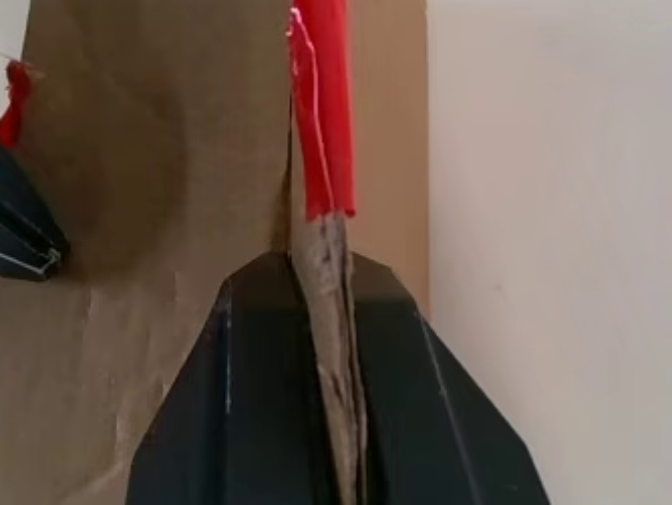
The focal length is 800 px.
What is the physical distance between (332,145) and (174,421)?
2.8cm

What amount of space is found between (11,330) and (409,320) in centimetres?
7.8

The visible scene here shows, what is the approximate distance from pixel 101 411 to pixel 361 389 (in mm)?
62

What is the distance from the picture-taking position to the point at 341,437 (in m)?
0.065

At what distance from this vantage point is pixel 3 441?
0.119 meters

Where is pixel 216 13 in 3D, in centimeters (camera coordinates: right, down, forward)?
(-2.0, -4.0, 12.9)

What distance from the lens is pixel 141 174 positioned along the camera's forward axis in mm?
124

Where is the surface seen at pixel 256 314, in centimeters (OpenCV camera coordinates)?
(-0.7, 0.6, 7.2)

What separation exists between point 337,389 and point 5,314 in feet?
0.258

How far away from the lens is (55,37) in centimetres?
14.0

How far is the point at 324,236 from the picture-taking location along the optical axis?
7.3 cm

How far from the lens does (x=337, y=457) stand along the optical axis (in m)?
0.064

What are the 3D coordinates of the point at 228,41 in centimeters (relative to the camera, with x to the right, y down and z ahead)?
(-1.8, -3.4, 12.6)

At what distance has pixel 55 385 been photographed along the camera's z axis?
4.66 inches

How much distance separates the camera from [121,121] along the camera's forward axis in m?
0.128

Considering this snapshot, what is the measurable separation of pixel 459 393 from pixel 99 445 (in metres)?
0.066

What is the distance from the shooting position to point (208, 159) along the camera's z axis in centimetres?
12.1
